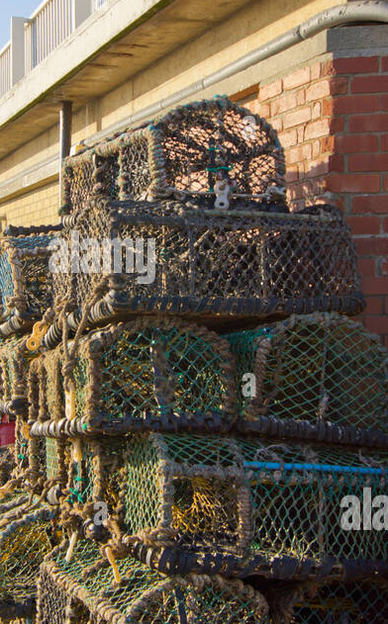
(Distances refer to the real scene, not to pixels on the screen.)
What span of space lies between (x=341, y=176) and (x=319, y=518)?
1.88m

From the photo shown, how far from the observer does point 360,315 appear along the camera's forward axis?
4.56 meters

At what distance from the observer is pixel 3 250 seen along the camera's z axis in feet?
19.2

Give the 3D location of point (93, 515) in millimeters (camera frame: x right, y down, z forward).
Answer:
(-401, 811, 3703)

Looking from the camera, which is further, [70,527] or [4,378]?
[4,378]

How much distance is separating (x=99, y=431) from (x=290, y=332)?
0.83 metres

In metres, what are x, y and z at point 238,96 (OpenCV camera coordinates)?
(0.26, -1.30, 5.65)

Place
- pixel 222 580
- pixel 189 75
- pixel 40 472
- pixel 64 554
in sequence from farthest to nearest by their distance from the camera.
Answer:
pixel 189 75 → pixel 40 472 → pixel 64 554 → pixel 222 580

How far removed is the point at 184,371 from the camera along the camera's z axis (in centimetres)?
353

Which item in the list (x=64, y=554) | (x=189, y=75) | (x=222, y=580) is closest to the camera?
(x=222, y=580)

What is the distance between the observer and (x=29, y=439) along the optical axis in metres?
4.94

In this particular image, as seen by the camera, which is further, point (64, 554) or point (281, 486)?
point (64, 554)

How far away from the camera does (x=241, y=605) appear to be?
131 inches

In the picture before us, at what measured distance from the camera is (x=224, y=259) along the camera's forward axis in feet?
12.0

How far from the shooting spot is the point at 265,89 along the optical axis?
519cm

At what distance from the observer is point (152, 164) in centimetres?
408

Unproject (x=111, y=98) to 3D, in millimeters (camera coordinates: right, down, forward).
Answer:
(-719, -1857, 8061)

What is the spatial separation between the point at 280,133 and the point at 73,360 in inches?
76.7

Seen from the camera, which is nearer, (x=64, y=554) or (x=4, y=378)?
(x=64, y=554)

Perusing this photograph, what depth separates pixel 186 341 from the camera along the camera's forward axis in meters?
3.52

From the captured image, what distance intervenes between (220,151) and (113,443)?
58.5 inches

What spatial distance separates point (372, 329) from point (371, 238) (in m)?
0.43

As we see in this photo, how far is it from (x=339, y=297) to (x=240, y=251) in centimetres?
45
